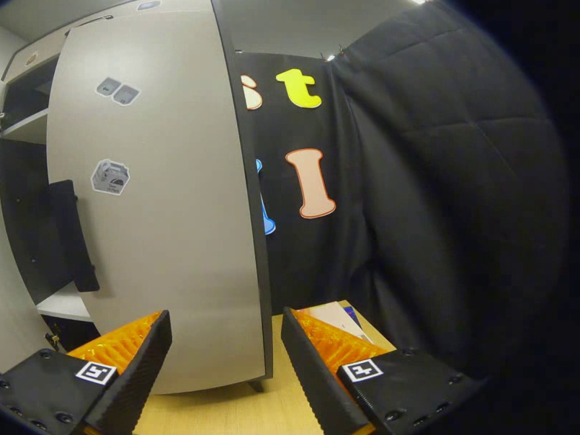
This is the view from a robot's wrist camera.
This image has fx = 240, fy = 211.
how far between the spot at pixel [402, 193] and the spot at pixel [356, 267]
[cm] 49.2 cm.
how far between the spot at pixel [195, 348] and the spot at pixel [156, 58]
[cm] 52.5 cm.
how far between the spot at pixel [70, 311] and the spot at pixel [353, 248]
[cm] 116.5 cm.
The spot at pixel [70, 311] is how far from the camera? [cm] 29.4 cm.
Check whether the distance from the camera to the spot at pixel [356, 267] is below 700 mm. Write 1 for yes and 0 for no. 0
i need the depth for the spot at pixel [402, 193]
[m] 0.915 m.
